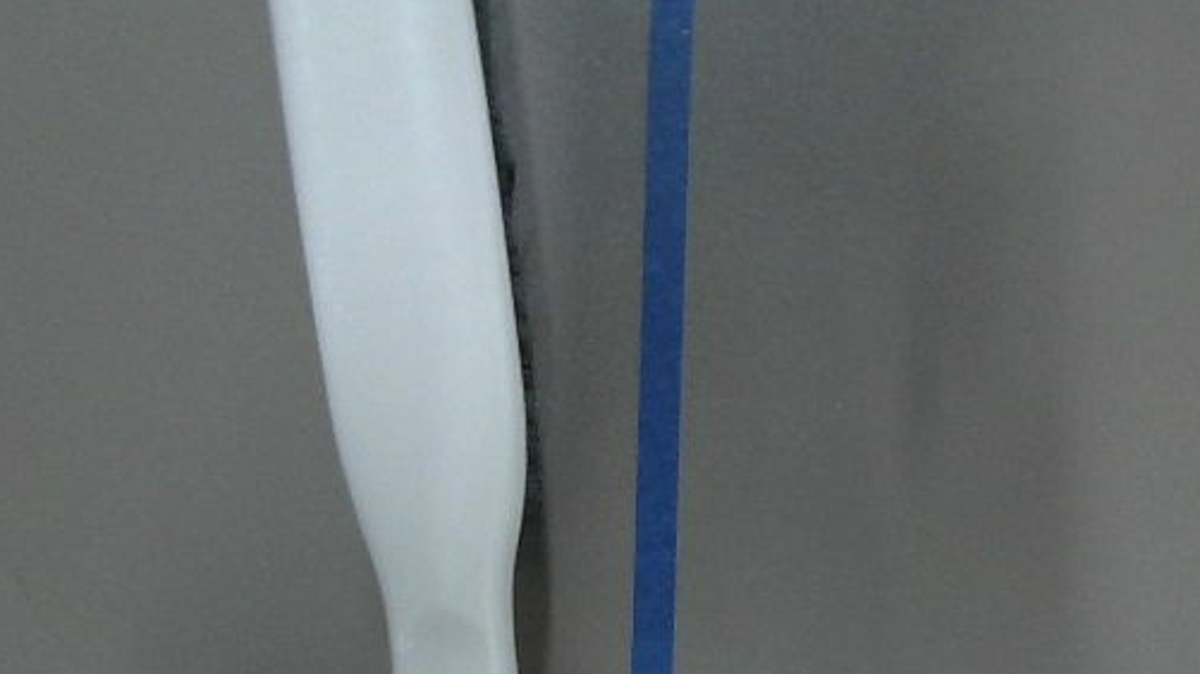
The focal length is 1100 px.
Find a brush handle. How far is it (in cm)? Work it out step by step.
Pixel: (386, 111)
Opposite edges: (355, 501), (521, 478)
Size in the image = sqrt((521 - 355)**2 + (501 - 478)**2) = 168 px
Real size ~ 3.3 cm
Depth = focal length * real size / size in the image = 1100 * 3.3 / 168 = 21.6 cm
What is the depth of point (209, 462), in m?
0.268
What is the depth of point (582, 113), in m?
0.264
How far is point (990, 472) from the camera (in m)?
0.266
